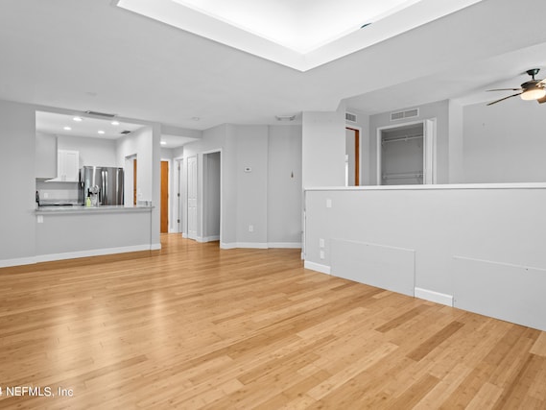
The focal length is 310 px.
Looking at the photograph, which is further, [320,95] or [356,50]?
[320,95]

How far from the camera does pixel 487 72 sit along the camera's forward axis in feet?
14.4

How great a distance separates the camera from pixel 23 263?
5.11 metres

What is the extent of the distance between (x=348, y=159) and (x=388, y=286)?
3.61 m

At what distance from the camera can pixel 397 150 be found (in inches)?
332

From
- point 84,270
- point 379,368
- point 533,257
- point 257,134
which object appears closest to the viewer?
point 379,368

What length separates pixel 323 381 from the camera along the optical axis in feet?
6.27

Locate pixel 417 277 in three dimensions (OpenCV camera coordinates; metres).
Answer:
(1.64, 0.81, 3.49)

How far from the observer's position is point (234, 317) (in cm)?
293

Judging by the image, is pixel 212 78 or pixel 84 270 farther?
pixel 84 270

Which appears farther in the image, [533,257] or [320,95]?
[320,95]

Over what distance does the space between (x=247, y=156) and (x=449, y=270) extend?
15.5 feet

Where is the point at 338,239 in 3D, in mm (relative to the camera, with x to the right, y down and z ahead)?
(943, 499, 4460)

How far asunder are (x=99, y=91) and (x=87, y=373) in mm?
3999

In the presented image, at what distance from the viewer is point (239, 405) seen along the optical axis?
168 cm

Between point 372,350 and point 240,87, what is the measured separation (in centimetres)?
368

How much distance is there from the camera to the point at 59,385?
6.13 feet

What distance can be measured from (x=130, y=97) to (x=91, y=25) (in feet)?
7.26

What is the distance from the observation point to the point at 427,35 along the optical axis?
2895mm

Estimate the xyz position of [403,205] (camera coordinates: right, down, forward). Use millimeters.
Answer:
(1542, 0, 3643)

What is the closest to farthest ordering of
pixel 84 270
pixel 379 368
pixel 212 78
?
1. pixel 379 368
2. pixel 212 78
3. pixel 84 270

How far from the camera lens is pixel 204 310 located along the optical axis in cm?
310

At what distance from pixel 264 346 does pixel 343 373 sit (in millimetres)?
631
